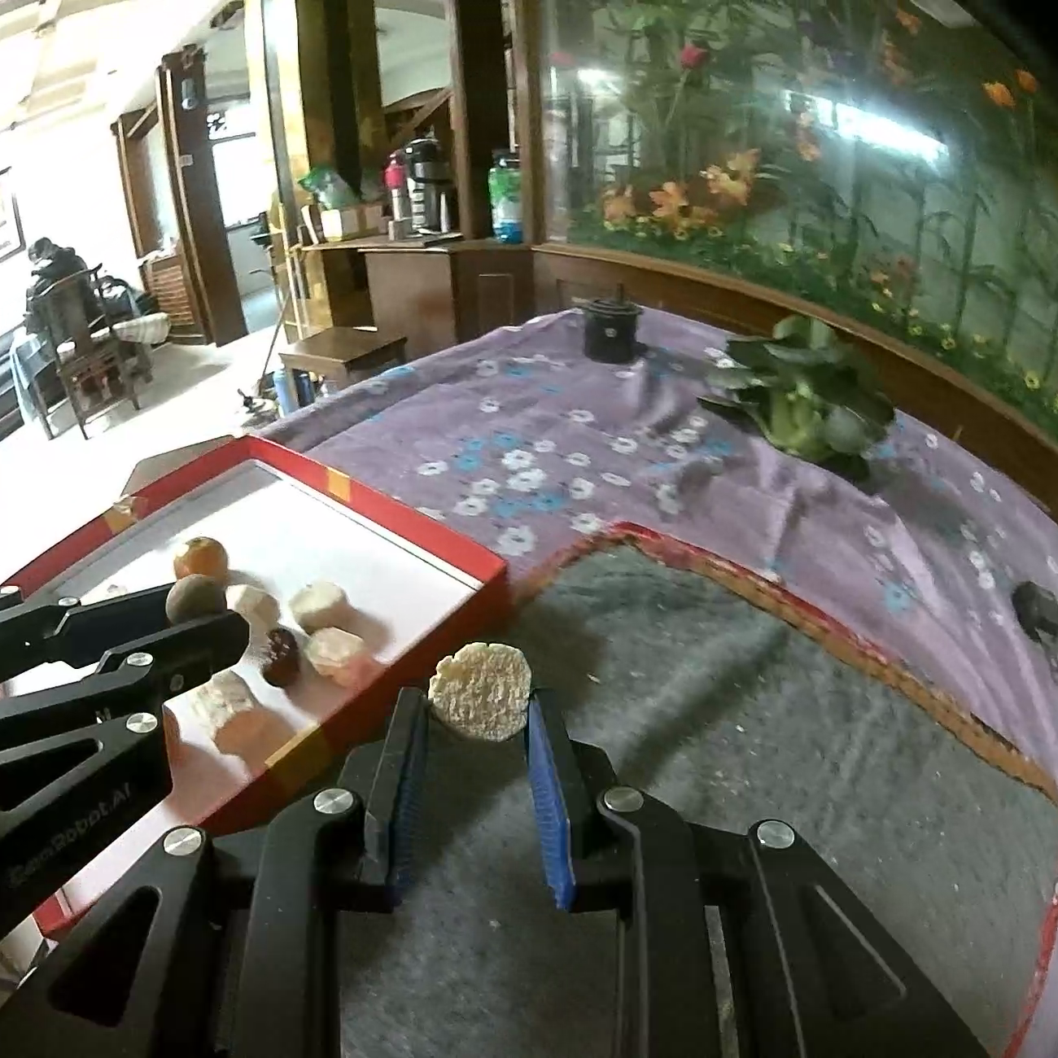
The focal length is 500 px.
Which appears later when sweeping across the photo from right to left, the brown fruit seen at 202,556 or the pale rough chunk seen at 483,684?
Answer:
The brown fruit
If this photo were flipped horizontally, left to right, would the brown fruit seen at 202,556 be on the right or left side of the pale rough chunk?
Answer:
Right
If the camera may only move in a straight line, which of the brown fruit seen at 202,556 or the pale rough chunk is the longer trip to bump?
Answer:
The brown fruit
